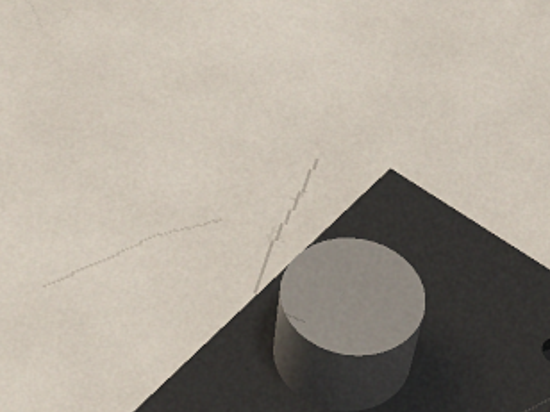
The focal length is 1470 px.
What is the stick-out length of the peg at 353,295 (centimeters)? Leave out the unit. 2
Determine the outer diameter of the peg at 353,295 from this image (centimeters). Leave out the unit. 3
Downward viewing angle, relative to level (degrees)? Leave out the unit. 50
